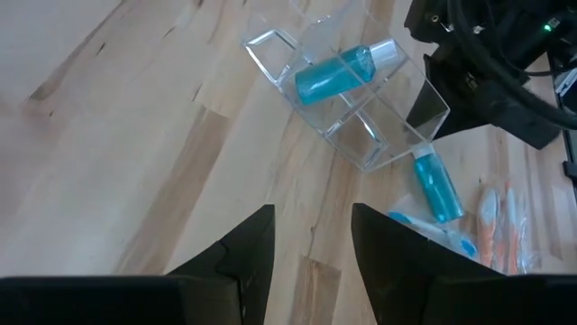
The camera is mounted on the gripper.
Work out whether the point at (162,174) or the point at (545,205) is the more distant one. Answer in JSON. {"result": "point at (545,205)"}
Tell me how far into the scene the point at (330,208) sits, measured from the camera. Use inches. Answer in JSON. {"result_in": 10.3}
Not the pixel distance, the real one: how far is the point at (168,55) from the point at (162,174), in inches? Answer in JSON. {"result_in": 4.3}
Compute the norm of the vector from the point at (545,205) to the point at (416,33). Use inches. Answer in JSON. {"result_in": 13.2}
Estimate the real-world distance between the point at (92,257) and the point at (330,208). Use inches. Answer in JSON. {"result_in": 7.1}
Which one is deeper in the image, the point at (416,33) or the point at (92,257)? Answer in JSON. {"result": "point at (416,33)"}
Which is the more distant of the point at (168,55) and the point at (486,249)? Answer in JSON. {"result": "point at (486,249)"}
